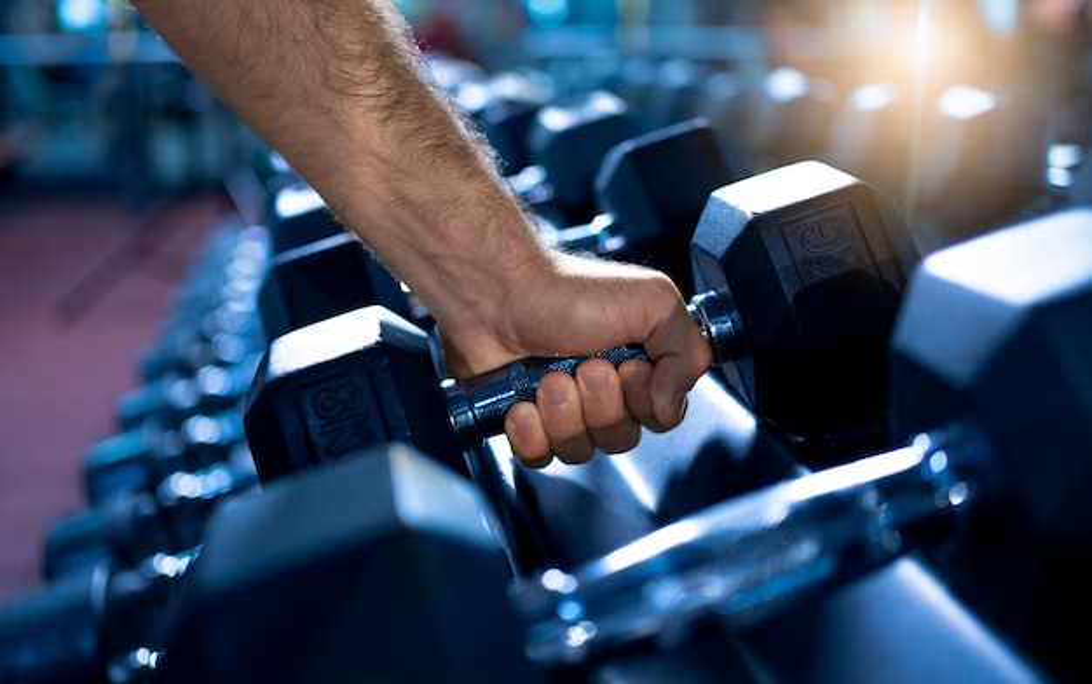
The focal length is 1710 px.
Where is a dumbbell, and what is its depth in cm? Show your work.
Position in the image: (402, 391)
Endpoints: (255, 449), (894, 307)
Apparent span = √((894 - 255)² + (449 - 307)²) = 655 px
Actual span ≈ 25.0 cm
Distance = focal length × actual span / apparent span = 1710 × 25.0 / 655 = 65.3 cm
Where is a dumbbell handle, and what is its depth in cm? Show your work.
Position in the image: (747, 552)
Endpoints: (527, 629), (967, 482)
Apparent span = √((967 - 527)² + (629 - 482)²) = 464 px
Actual span ≈ 13.1 cm
Distance = focal length × actual span / apparent span = 1710 × 13.1 / 464 = 48.3 cm
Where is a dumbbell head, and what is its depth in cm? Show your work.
Position in the image: (806, 295)
Endpoints: (785, 166), (834, 449)
Apparent span = √((834 - 785)² + (449 - 166)²) = 287 px
Actual span ≈ 11.3 cm
Distance = focal length × actual span / apparent span = 1710 × 11.3 / 287 = 67.3 cm
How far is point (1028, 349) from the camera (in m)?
0.476
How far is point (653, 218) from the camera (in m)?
0.900
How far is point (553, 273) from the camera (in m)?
0.724
